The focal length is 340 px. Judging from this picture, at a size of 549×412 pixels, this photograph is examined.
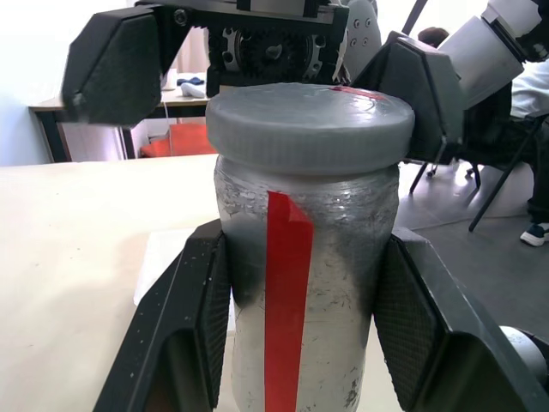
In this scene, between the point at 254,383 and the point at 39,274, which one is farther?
the point at 39,274

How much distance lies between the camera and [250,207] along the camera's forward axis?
0.233ft

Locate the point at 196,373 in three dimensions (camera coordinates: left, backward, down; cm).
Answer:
(1.5, -6.4, 3.2)

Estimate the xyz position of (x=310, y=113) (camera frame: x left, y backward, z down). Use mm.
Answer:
(-7, -68, -18)

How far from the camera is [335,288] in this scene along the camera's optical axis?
7.5 centimetres

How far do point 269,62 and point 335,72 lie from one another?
0.027 m

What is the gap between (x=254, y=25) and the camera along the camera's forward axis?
4.93 inches

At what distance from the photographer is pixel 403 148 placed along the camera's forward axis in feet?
0.228

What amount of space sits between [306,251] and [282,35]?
0.317 ft

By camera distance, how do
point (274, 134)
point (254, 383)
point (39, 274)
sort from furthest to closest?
point (39, 274)
point (254, 383)
point (274, 134)

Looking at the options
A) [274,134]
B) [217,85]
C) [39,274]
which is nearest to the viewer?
[274,134]

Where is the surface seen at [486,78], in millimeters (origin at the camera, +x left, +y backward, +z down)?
(-178, -281, -106)

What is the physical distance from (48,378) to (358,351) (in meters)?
0.262

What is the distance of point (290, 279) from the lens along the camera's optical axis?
0.074m

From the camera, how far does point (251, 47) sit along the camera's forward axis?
0.135 metres

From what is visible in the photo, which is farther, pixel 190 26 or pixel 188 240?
pixel 190 26

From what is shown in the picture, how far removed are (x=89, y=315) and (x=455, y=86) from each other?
0.334 m

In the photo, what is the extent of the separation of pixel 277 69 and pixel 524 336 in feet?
1.184

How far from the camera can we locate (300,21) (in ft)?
0.412

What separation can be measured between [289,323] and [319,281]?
0.045ft

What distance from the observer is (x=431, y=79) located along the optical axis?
0.239ft

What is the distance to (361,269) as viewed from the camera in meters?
0.076

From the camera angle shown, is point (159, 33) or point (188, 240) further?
point (159, 33)
